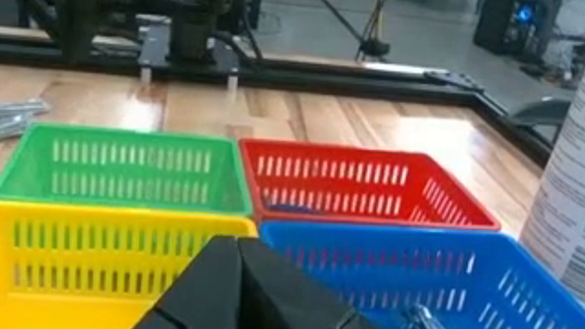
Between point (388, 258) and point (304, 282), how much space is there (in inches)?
11.20

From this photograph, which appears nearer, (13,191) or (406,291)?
(13,191)

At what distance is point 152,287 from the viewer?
0.34 meters

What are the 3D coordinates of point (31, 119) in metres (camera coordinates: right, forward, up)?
(-0.257, 0.551, 0.044)

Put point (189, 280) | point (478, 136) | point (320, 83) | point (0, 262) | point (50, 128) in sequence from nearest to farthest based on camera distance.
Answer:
point (189, 280)
point (0, 262)
point (50, 128)
point (478, 136)
point (320, 83)

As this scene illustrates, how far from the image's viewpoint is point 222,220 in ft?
1.09

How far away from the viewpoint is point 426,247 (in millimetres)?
366

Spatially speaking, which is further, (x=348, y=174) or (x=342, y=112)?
(x=342, y=112)

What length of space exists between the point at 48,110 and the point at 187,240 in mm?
326

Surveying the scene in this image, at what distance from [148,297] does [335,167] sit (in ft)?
0.61

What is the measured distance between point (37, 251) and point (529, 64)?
461.7cm

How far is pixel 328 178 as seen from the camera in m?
0.46

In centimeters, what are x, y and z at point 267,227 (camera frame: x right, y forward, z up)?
(-1.5, 33.9, -3.6)

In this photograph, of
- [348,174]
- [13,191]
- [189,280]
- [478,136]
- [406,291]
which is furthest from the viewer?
[478,136]

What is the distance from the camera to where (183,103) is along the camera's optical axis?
25.94 inches

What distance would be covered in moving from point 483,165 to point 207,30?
34.6 cm

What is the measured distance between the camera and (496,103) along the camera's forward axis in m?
0.79

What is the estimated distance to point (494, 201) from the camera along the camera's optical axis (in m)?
0.56

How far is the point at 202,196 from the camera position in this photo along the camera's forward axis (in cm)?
44.2

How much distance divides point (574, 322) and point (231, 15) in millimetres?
572

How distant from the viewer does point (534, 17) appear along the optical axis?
15.267 feet

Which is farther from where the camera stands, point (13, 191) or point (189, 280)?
point (13, 191)

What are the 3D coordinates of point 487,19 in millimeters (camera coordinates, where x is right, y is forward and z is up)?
(1450, 4817, 1111)
